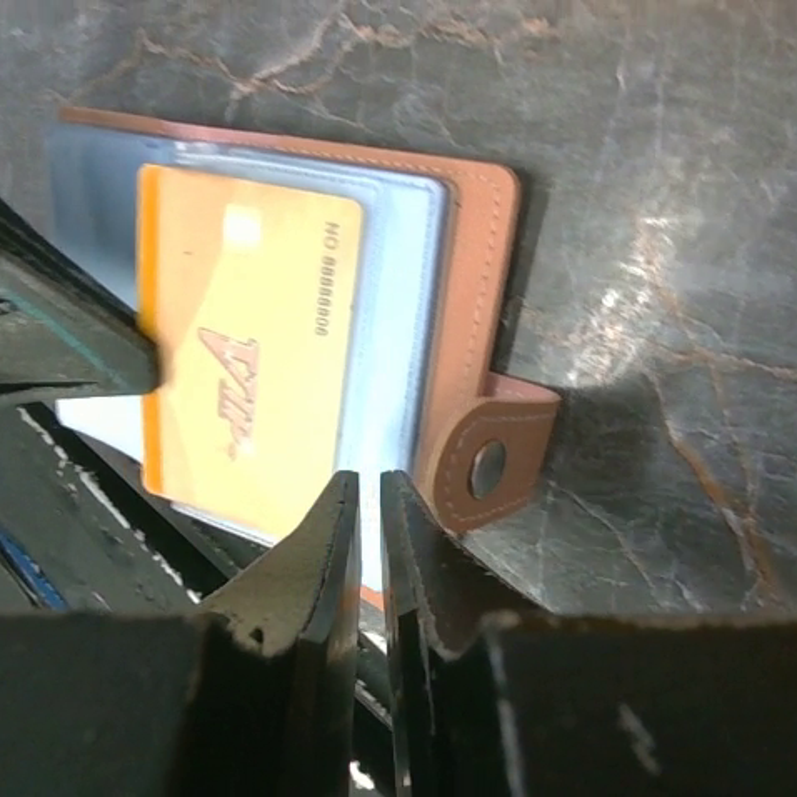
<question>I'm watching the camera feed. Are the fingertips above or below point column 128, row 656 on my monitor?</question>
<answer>In the camera image, the fingertips are above point column 128, row 656.</answer>
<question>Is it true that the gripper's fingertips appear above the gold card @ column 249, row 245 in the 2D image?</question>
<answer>No.</answer>
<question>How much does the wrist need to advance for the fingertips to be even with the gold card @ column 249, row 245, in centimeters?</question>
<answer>That'd be 4.5 cm.</answer>
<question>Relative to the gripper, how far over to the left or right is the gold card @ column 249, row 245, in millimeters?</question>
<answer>Close to 27 mm to the left.</answer>
